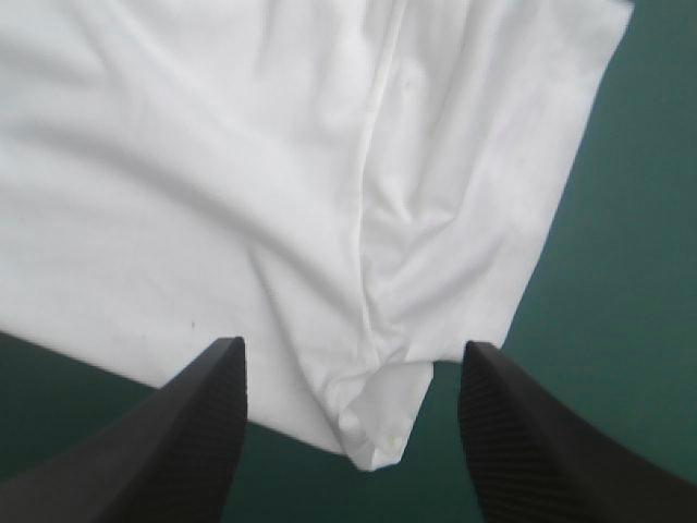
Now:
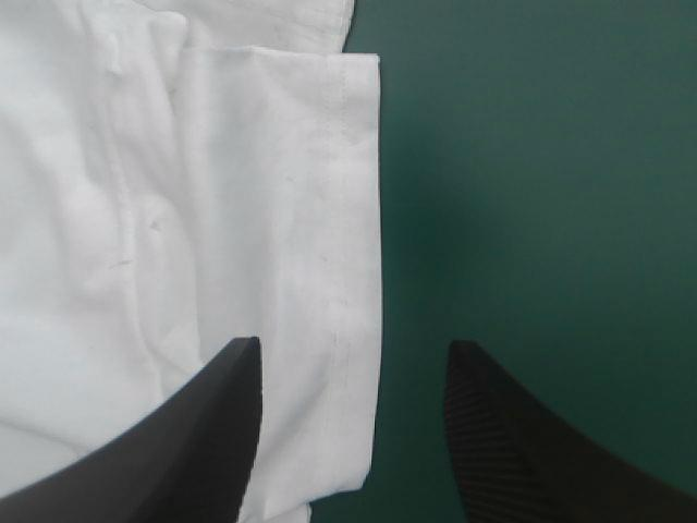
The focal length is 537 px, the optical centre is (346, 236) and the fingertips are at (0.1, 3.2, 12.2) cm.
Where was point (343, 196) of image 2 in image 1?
[557, 115]
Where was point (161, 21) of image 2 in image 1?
out of view
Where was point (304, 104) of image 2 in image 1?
[561, 25]
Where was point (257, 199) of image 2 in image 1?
[490, 94]
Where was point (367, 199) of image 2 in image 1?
[575, 125]
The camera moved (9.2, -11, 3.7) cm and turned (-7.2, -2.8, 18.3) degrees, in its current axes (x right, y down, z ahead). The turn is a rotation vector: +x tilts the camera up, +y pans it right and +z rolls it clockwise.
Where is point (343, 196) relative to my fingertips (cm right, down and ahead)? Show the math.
Same point in image 1: (557, 115)
Lens distortion: small
Without the rotation = (557, 115) rotated by (7.2, 2.8, -18.3) degrees = (535, -30)
Shift in y = -30 - 196 = -226 px
Pixels from centre = -30 - 236 = -266 px
Depth = (focal length * move down - pixels from centre * move ahead) / shift = (537 * (-11) - (-266) * 3.7) / (-226) = (-5907 - (-984.2)) / (-226) = -4922.8 / (-226) = 21.8 cm
Right of the camera = (x - centre x) * depth / focal length = (343 - 346) * 21.8 / 537 = -0.1 cm
Down from the camera = (y - centre y) * depth / focal length = (196 - 236) * 21.8 / 537 = -1.6 cm
From the fingertips = (right, down, depth) - fingertips = (-0.1, -1.6, 21.8) - (0.1, 3.2, 12.2) = (-0.2, -4.8, 9.6) cm
Is that point where the fingertips would close? no
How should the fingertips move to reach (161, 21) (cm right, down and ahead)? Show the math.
Same point in image 1: out of view, so can't triangulate
Estimated depth: about 22.8 cm
Right of the camera = (x - centre x) * depth / focal length = (161 - 346) * 22.8 / 537 = -7.9 cm
Down from the camera = (y - centre y) * depth / focal length = (21 - 236) * 22.8 / 537 = -9.1 cm
From the fingertips = (right, down, depth) - fingertips = (-7.9, -9.1, 22.8) - (0.1, 3.2, 12.2) = (-8.0, -12.3, 10.6) cm
Is that point where the fingertips would close? no
